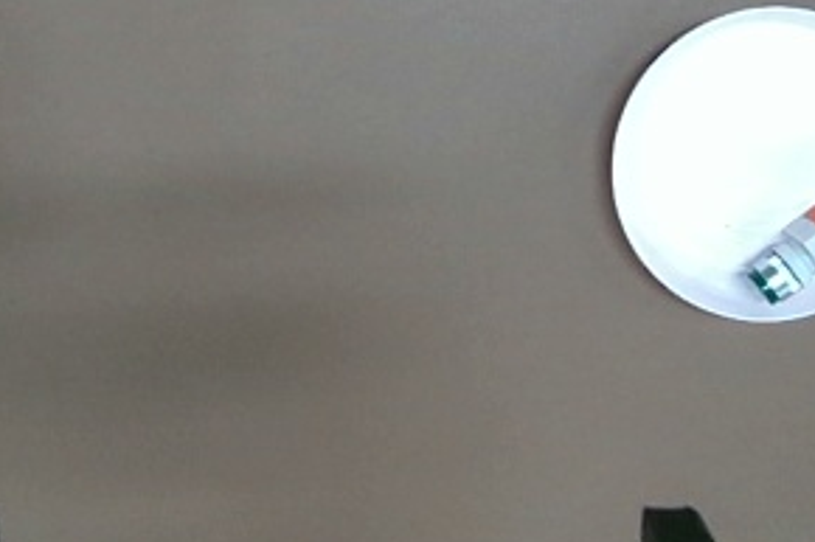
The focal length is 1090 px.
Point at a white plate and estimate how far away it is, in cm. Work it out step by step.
Position in the image: (771, 110)
Edge pixels: (771, 9), (771, 321)
Size in the image = 321 − 9 = 312 px
True size ≈ 18.3 cm
Distance from the camera = focal length × true size / size in the image = 1090 × 18.3 / 312 = 63.9 cm
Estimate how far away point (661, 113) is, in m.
0.640
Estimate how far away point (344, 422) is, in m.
0.667
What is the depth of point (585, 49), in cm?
64.1
